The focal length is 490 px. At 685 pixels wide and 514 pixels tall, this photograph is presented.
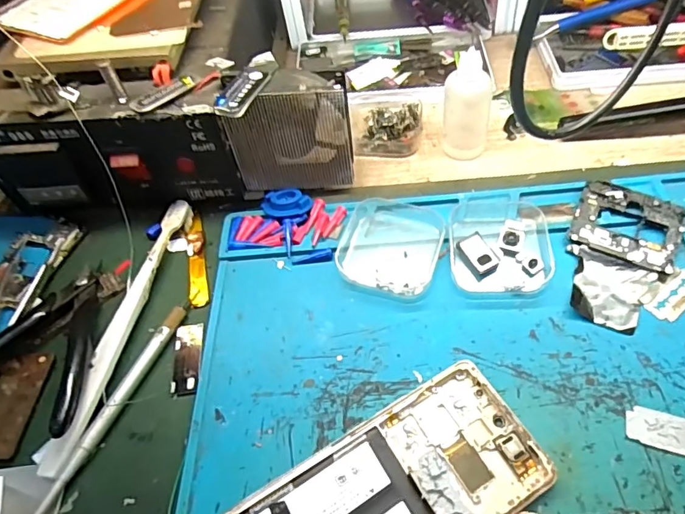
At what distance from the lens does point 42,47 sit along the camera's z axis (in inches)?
12.59

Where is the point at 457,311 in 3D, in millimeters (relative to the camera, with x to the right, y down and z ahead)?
(71, 33, 293)

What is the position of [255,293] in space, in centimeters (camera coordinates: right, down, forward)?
(-5.5, 2.4, 32.0)

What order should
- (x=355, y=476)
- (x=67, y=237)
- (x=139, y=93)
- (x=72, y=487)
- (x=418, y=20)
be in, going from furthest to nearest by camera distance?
(x=418, y=20) > (x=67, y=237) > (x=139, y=93) > (x=72, y=487) > (x=355, y=476)

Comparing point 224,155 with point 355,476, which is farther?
point 224,155

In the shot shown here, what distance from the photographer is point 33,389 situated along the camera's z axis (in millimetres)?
299

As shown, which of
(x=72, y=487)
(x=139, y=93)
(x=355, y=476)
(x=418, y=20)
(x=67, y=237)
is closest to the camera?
(x=355, y=476)

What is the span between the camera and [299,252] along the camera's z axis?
0.333 m

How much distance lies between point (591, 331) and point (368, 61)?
1.056ft

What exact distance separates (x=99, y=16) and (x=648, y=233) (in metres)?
0.390

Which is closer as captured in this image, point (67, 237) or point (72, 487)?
point (72, 487)

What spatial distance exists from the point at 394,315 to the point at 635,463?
0.485ft

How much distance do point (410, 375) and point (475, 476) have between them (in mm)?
63

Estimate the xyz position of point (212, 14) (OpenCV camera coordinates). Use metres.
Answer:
(-0.095, -0.179, 0.371)

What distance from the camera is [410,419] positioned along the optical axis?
0.256 m

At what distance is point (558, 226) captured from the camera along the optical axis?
1.044 feet

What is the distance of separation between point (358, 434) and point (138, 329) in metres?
0.158

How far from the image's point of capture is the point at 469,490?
0.232 m

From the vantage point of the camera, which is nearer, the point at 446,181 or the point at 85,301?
the point at 85,301

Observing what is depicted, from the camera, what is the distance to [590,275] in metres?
0.295

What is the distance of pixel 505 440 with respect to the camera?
0.242 meters

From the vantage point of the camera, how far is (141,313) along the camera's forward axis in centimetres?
32.3

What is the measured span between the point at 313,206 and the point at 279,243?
3.6cm
